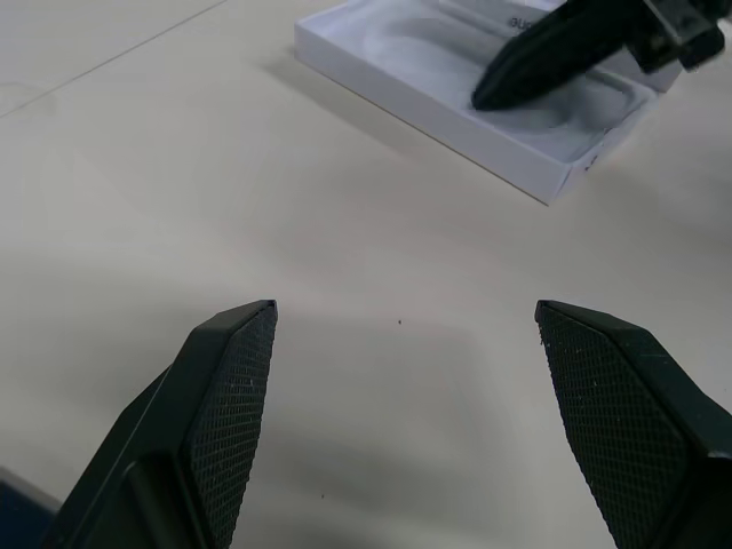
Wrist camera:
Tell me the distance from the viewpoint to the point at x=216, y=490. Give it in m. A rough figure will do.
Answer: 0.07 m, roughly.
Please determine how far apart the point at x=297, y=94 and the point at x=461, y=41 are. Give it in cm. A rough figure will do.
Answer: Roughly 11 cm.
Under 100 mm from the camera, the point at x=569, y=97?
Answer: no
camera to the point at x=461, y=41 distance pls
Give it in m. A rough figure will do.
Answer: Estimated at 0.26 m.
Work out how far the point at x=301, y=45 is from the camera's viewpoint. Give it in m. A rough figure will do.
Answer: Somewhere near 0.24 m.
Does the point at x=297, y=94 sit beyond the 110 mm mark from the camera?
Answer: yes
